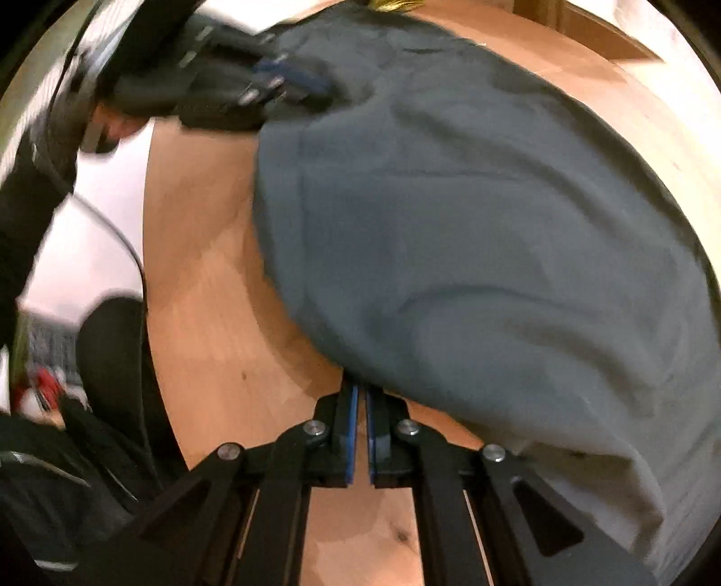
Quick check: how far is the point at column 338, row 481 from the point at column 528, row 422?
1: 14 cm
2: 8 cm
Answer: 2
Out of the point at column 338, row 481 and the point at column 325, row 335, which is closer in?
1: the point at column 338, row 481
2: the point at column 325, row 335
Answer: 1
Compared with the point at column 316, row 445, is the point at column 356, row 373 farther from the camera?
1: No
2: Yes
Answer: 2
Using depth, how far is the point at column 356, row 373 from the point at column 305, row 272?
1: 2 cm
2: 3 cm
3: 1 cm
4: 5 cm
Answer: 4
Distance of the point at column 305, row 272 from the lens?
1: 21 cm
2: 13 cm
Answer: 2
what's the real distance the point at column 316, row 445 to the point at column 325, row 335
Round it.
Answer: 5 cm
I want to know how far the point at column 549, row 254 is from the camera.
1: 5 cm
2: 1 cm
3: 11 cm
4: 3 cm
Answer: 3
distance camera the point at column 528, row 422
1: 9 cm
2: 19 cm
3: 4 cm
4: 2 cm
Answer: 1
